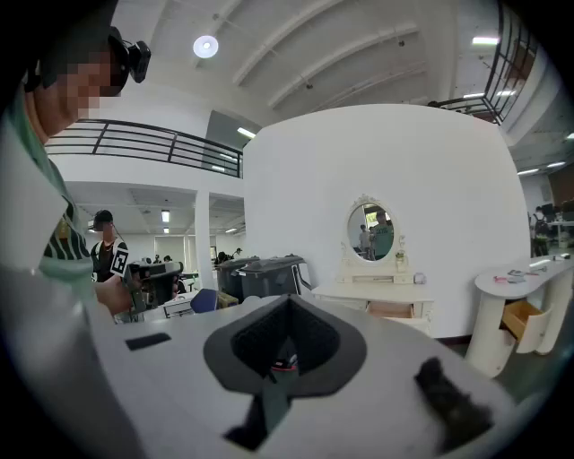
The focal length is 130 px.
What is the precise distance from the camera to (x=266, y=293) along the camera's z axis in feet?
3.72

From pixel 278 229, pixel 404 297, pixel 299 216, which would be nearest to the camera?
pixel 404 297

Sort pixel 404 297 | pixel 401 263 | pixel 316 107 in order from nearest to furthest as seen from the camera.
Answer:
1. pixel 404 297
2. pixel 401 263
3. pixel 316 107

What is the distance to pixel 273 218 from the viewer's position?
7.168 ft

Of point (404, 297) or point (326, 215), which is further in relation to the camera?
point (326, 215)

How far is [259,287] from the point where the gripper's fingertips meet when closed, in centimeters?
117.5

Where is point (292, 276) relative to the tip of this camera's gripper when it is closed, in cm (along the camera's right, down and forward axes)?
(4.6, 40.5, 117.5)

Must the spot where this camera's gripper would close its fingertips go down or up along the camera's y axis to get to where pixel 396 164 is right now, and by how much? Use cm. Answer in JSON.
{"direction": "up", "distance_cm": 68.7}

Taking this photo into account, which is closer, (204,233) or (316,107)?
(204,233)

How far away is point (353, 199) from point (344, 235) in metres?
0.39

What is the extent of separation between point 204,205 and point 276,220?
1414mm

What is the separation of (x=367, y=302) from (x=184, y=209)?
4.45m

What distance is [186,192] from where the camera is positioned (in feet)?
7.07

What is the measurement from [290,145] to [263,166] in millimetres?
698

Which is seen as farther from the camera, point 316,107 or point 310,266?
point 316,107

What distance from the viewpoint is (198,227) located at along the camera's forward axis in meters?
2.14

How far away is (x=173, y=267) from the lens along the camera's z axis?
0.855 ft

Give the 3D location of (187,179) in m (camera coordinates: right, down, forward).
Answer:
(-1.860, -0.923, 2.080)

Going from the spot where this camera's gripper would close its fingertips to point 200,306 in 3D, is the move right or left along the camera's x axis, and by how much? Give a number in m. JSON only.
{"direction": "left", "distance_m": 0.918}

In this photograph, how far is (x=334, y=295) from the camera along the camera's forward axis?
40.43 inches

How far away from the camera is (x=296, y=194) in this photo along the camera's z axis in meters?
1.86

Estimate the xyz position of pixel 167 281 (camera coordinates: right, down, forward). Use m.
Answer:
(-0.295, 0.125, 0.252)

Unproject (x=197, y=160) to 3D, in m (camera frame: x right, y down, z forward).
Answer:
(-1.960, -1.504, 2.409)

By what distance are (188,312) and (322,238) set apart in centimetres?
246.6

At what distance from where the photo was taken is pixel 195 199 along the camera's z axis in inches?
87.59

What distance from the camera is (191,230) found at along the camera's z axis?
5154 mm

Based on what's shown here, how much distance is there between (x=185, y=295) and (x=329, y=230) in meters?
2.79
